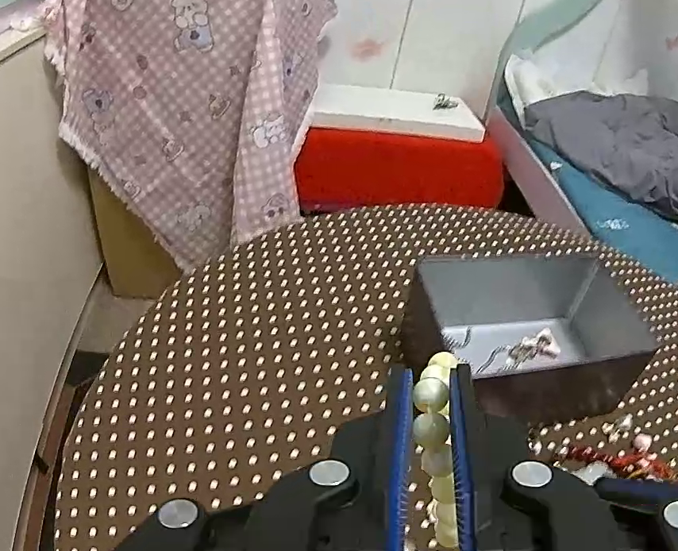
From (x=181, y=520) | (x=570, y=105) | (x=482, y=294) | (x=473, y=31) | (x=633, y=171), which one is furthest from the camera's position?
(x=473, y=31)

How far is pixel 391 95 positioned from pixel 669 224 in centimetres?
99.4

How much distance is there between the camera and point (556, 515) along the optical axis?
0.062 m

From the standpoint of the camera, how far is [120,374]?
28.5 centimetres

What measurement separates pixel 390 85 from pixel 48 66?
1.179 metres

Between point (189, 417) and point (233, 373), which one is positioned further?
point (233, 373)

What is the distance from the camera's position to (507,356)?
0.322 metres

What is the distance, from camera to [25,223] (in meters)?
0.814

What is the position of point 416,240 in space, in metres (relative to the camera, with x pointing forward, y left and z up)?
(0.418, -0.066, 0.031)

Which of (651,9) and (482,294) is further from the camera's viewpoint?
(651,9)

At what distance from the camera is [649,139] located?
120.8 centimetres

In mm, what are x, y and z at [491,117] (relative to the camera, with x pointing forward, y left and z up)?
(1654, -542, 578)

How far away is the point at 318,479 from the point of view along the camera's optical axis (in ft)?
0.259

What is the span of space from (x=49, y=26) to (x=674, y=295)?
109.4cm

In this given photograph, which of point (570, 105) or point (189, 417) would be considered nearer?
point (189, 417)

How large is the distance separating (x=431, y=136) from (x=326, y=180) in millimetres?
349

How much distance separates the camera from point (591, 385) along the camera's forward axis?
25.5 centimetres

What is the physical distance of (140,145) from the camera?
974mm

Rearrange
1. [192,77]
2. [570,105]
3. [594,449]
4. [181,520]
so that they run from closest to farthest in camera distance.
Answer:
1. [181,520]
2. [594,449]
3. [192,77]
4. [570,105]

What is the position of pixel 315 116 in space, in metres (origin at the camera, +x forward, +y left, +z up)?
(1.413, 0.080, 0.471)

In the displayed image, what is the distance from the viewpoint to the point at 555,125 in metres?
1.311

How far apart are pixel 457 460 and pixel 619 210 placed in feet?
4.006

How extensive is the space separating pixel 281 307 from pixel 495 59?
62.14 inches
